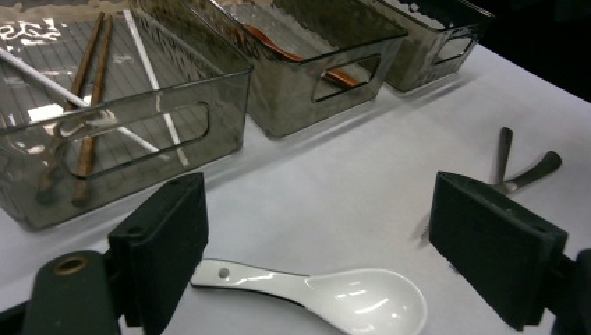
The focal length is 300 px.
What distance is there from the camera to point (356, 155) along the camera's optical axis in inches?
10.76

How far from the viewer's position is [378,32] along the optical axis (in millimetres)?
308

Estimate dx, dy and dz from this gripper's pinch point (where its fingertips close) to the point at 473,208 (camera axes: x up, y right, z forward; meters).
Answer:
(-0.003, 0.037, -0.035)

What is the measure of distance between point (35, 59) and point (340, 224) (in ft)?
1.004

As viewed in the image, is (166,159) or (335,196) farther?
(335,196)

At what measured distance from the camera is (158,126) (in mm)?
246

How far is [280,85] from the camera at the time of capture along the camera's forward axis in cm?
22.2

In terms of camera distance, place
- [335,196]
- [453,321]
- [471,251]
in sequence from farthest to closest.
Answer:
[335,196]
[453,321]
[471,251]

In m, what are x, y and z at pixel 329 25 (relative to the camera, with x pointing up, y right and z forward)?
(0.172, 0.042, 0.366)

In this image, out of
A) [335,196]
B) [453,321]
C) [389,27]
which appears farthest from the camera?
[389,27]

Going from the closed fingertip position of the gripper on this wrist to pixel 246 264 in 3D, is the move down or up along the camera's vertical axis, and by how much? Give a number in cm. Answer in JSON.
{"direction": "down", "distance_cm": 5.3}

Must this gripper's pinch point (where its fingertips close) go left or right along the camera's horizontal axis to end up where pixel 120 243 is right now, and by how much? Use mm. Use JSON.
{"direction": "left", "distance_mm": 46}

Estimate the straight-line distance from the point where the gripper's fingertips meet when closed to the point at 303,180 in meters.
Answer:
0.129

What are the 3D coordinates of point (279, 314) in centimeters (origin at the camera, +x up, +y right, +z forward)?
(-8.4, -0.9, 17.4)

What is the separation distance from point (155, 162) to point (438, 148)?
0.850 ft

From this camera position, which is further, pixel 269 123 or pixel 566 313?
pixel 269 123

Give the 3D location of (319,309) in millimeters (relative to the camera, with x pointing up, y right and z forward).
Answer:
(-82, 14, 175)

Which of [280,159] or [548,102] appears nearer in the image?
[280,159]

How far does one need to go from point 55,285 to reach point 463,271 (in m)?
0.095

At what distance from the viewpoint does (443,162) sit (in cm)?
29.1

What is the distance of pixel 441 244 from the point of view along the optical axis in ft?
0.299

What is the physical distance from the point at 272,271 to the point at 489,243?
13.0 centimetres

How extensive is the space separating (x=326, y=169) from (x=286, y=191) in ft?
0.144

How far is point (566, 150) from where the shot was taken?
1.146 ft

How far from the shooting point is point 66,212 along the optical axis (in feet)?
0.584

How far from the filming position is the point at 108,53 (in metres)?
0.294

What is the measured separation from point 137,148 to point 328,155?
0.502 feet
